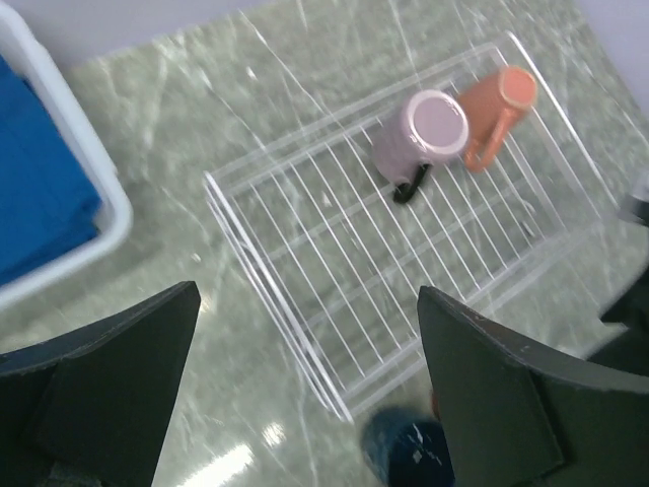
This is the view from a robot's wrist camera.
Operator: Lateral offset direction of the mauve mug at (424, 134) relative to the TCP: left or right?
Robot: The mauve mug at (424, 134)? right.
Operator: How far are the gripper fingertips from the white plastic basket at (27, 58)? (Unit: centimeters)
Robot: I'd put it at 39.1cm.
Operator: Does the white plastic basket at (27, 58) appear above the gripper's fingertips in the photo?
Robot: Yes.
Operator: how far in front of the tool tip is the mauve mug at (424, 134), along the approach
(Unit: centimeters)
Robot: 28.0cm or so.
